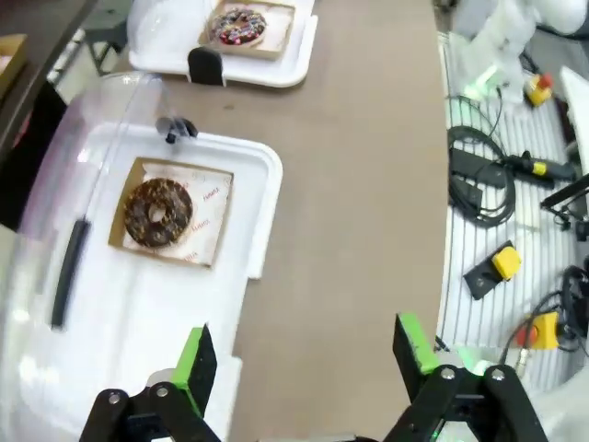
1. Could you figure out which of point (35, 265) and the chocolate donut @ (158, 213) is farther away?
The chocolate donut @ (158, 213).
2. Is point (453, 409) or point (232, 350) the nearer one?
Point (453, 409).
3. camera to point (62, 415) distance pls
About 327 millimetres.
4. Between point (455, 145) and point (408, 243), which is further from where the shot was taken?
Point (455, 145).
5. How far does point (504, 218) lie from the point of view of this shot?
About 623 millimetres.
